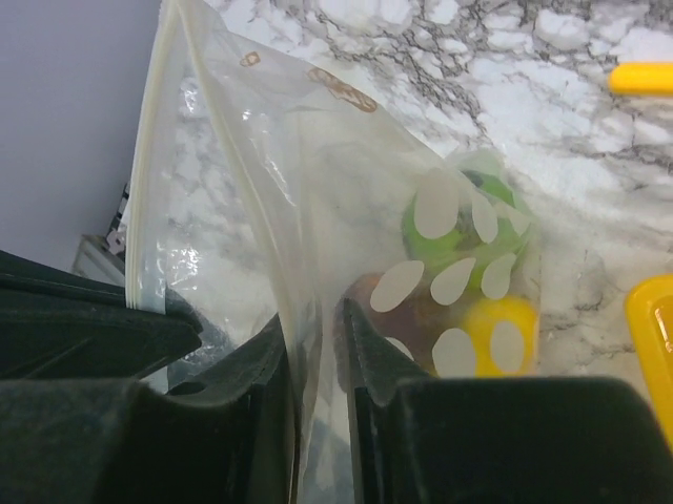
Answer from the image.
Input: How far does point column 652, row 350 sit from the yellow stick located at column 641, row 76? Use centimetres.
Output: About 16.7 centimetres.
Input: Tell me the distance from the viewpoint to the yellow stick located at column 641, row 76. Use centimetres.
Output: I'd say 25.2 centimetres.
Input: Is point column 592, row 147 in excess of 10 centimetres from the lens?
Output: yes
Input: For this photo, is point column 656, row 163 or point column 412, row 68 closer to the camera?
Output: Point column 656, row 163 is closer to the camera.
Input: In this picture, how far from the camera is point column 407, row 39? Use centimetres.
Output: The camera is 34.3 centimetres from point column 407, row 39.
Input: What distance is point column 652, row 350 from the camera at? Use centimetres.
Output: I'd say 20.7 centimetres.
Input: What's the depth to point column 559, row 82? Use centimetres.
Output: About 28.7 centimetres.
